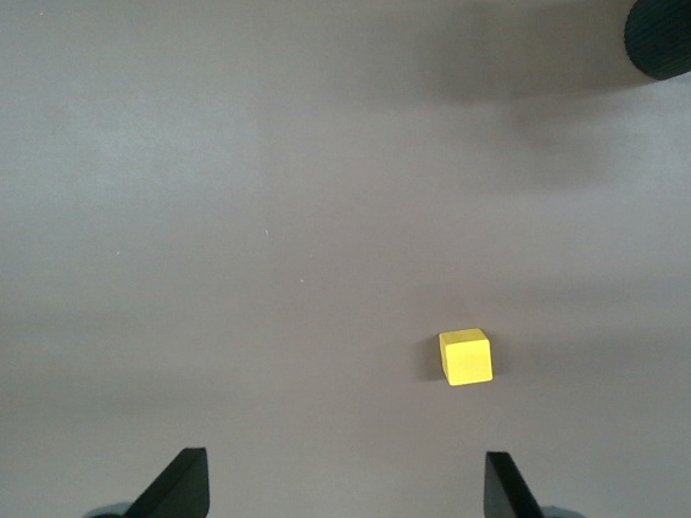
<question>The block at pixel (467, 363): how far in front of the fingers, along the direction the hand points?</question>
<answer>35.6 cm</answer>
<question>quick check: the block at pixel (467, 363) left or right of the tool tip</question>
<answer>right</answer>
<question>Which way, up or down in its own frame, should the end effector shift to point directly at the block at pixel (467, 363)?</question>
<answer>down</answer>
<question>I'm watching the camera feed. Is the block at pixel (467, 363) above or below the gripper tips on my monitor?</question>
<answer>above</answer>
